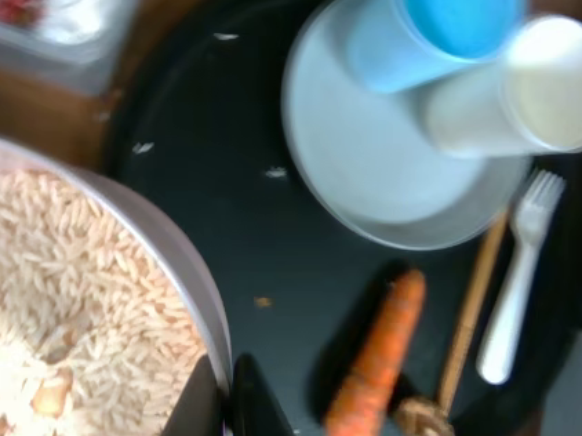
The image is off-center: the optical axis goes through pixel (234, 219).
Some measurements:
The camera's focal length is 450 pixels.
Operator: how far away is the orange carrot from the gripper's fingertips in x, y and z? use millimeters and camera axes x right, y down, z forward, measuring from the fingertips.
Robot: (80, 93, 191)
